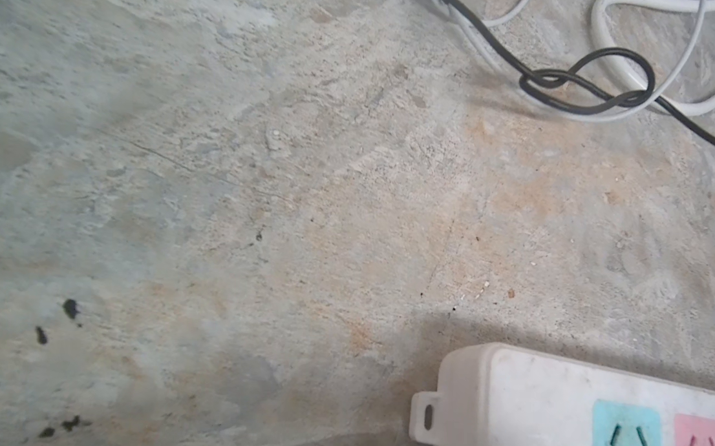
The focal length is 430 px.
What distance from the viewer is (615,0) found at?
260mm

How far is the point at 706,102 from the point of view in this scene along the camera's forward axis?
26.3 cm

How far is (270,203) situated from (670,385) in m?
0.157

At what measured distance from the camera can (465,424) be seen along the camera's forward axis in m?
0.118

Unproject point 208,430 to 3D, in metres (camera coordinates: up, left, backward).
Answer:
(-0.053, 0.040, -0.118)

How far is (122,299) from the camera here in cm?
12.5

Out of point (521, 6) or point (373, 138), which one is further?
point (521, 6)

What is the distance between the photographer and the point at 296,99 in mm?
164

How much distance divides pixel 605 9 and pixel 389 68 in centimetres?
16.5

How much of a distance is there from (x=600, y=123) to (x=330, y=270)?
17.1 centimetres

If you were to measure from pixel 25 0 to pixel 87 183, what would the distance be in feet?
0.169

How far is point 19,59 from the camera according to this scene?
0.139 metres

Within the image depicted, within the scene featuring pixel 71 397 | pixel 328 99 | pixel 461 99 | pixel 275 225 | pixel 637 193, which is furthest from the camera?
pixel 637 193

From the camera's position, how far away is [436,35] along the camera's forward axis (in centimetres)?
20.0

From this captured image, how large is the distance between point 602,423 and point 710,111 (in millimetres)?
252

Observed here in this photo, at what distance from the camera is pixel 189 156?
14.4 centimetres

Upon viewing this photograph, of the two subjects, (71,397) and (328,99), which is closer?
(71,397)

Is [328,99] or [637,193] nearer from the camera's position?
[328,99]

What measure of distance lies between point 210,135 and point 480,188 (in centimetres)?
10.2

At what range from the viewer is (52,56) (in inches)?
5.62

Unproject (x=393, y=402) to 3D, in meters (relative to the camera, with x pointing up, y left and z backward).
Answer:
(-0.056, -0.012, -0.137)

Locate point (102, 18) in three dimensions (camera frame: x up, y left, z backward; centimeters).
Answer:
(5.4, 7.3, -15.2)

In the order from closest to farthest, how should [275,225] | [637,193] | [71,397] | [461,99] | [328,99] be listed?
[71,397] → [275,225] → [328,99] → [461,99] → [637,193]
